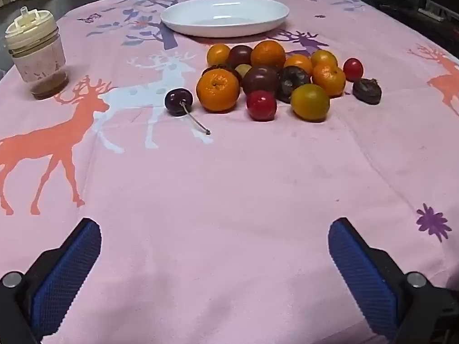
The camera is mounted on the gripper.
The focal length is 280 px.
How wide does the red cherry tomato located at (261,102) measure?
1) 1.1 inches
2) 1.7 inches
1) 1.1 inches
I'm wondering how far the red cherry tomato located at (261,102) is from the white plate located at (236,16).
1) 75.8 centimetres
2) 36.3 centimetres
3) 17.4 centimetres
2) 36.3 centimetres
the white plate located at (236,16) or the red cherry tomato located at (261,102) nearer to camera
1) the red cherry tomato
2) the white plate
1) the red cherry tomato
